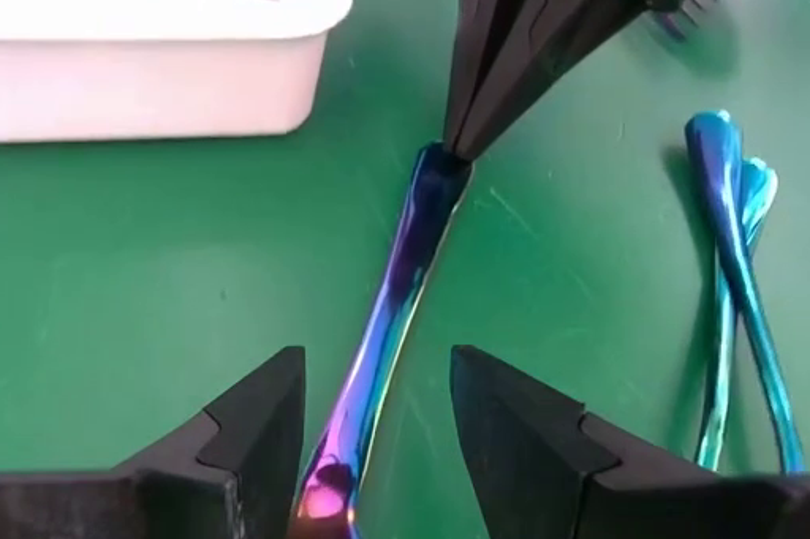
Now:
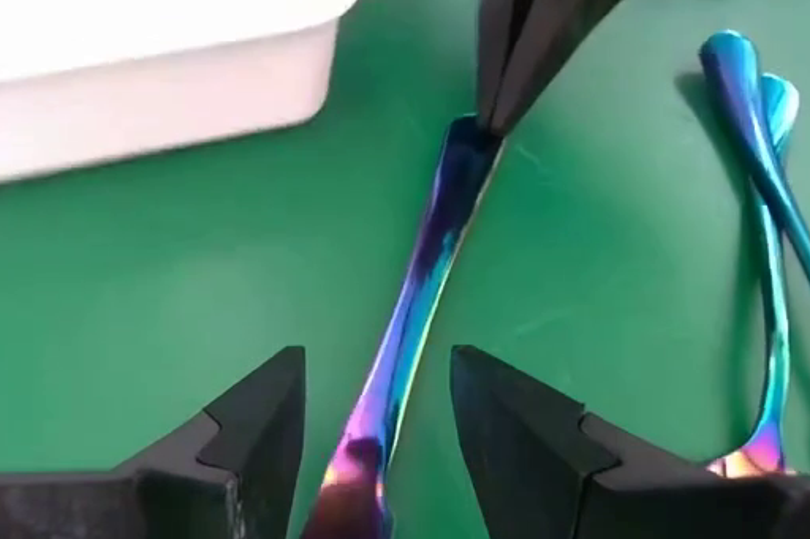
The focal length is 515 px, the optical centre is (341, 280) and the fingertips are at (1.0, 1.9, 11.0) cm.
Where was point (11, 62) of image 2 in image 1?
[3, 25]
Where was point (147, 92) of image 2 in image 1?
[135, 76]
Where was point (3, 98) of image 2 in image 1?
out of view
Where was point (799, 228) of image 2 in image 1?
[756, 314]
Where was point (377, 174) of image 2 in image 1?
[348, 192]
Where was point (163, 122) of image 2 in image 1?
[149, 109]
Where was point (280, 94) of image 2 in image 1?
[265, 99]
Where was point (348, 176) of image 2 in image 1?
[321, 189]
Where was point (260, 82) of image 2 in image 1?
[245, 84]
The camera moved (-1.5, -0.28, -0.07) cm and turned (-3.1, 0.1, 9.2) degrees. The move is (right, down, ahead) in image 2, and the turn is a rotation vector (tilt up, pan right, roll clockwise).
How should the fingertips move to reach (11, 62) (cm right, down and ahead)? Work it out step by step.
Same point in image 1: (3, 25)
Lens distortion: small
Corrected for the turn = (3, 25) rotated by (3.1, -0.1, -9.2) degrees = (-47, 49)
Disparity in x = -47 - 11 = -58 px
Pixels from centre = -47 - 341 = -388 px
Depth = (focal length * move right - pixels from centre * move ahead) / disparity = (515 * (-1.5) - (-388) * (-0.07)) / (-58) = (-772.5 - 27.16) / (-58) = -799.66 / (-58) = 13.8 cm
Right of the camera: about -9.0 cm
Down from the camera: about -5.9 cm
From the fingertips = (right, down, depth) - fingertips = (-9.0, -5.9, 13.8) - (1.0, 1.9, 11.0) = (-10.0, -7.8, 2.8) cm
Between the fingers? no
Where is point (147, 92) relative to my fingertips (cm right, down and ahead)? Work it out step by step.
Same point in image 1: (135, 76)
Lens distortion: small
Corrected for the turn = (135, 76) rotated by (3.1, -0.1, -9.2) degrees = (97, 80)
Disparity in x = 97 - 147 = -50 px
Pixels from centre = 97 - 341 = -244 px
Depth = (focal length * move right - pixels from centre * move ahead) / disparity = (515 * (-1.5) - (-244) * (-0.07)) / (-50) = (-772.5 - 17.08) / (-50) = -789.58 / (-50) = 15.8 cm
Right of the camera = (x - centre x) * depth / focal length = (147 - 341) * 15.8 / 515 = -6.0 cm
Down from the camera = (y - centre y) * depth / focal length = (92 - 280) * 15.8 / 515 = -5.8 cm
From the fingertips = (right, down, depth) - fingertips = (-6.0, -5.8, 15.8) - (1.0, 1.9, 11.0) = (-7.0, -7.7, 4.8) cm
Between the fingers? no
